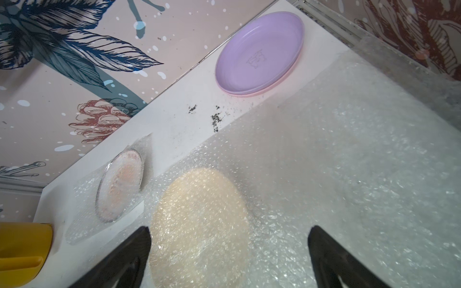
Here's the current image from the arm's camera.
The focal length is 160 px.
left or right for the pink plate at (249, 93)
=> I'm going with right.
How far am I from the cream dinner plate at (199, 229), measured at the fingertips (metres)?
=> Around 0.224m to the cream dinner plate at (199, 229).
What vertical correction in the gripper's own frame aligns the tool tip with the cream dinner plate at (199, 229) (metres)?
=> You'd move 0.173m down.
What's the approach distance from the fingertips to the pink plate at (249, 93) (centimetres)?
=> 27.0cm forward.
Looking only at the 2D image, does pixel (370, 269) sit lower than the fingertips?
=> Yes.
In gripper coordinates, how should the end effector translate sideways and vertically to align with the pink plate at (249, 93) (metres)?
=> Move 0.039m right and 0.024m up.
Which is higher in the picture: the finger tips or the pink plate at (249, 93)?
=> In the picture, the pink plate at (249, 93) appears higher than the finger tips.
